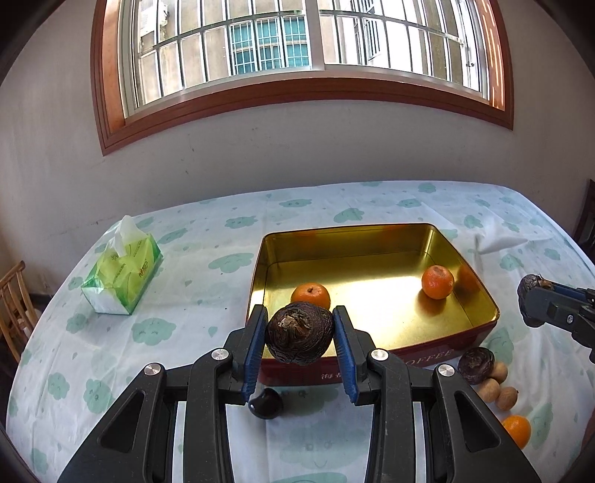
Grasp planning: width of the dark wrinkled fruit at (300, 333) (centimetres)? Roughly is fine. 3 centimeters
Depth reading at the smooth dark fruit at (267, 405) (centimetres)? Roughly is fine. 15 centimeters
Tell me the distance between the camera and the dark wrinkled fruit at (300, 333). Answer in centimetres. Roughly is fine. 10 centimeters
